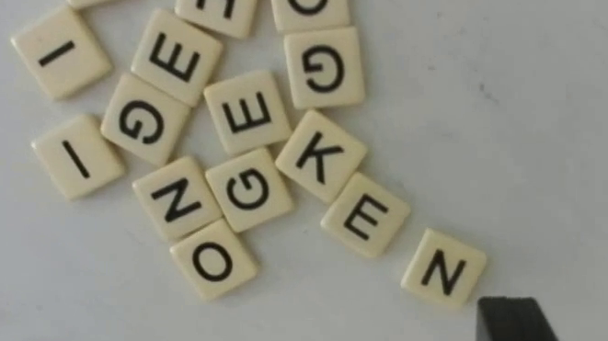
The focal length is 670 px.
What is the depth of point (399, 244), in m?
0.192
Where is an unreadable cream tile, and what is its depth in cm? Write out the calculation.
Position in the image: (80, 160)
Opposite edges: (59, 127), (97, 188)
Size in the image = √((97 - 59)² + (188 - 127)²) = 72 px
Real size ≈ 1.8 cm
Distance = focal length × real size / size in the image = 670 × 1.8 / 72 = 16.8 cm
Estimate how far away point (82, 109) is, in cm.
18.3
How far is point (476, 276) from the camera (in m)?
0.194
